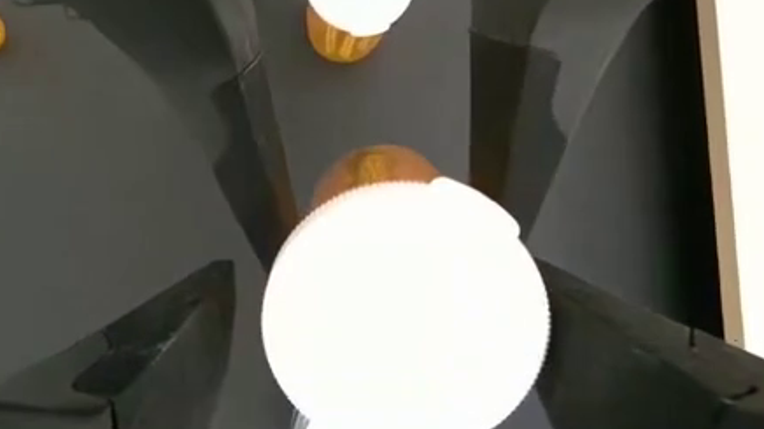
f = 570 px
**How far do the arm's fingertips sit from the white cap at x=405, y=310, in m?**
0.019

